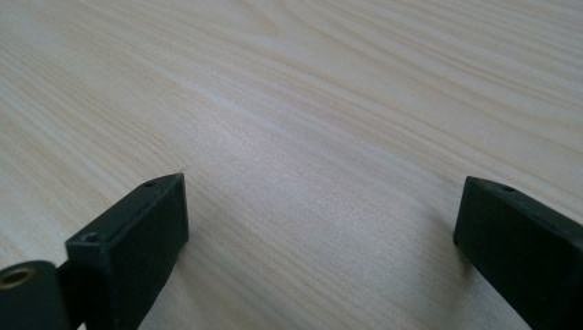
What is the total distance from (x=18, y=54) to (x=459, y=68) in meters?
0.206

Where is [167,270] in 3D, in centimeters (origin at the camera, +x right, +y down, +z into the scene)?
(-3.1, 2.7, 7.5)

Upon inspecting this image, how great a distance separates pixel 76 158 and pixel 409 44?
0.499ft

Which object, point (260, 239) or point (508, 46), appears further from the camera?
point (508, 46)

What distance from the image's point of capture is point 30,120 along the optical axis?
12.3 centimetres

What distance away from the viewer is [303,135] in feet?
0.389

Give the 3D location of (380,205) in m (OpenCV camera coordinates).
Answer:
(0.031, 0.014, 0.105)

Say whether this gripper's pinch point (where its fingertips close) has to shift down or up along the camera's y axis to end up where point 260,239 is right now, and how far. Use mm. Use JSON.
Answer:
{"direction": "down", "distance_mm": 19}

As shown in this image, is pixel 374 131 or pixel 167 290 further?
pixel 374 131

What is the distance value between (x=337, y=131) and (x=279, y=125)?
2.3 cm

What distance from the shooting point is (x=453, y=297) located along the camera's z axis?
0.091 meters

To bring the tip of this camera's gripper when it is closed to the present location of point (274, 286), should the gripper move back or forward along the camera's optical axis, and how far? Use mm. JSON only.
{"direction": "back", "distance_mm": 19}

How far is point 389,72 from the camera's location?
13.4 cm

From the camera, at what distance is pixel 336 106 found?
0.411 feet

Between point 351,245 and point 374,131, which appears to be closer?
point 351,245

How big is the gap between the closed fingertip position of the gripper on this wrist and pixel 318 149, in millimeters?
13

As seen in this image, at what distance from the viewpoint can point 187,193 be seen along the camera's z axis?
10.8 cm

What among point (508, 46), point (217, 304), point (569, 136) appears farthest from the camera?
point (508, 46)

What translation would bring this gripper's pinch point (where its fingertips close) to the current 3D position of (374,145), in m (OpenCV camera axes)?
(0.024, -0.014, 0.004)

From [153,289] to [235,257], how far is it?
0.031 meters

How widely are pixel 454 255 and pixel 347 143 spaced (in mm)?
53

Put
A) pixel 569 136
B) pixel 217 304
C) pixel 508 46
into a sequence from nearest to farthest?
1. pixel 217 304
2. pixel 569 136
3. pixel 508 46

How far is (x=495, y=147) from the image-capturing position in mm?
116

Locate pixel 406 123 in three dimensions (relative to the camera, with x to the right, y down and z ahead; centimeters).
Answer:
(4.7, -1.7, 12.1)

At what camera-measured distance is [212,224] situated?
0.102 meters

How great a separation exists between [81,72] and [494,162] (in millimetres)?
179

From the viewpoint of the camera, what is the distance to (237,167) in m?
0.112
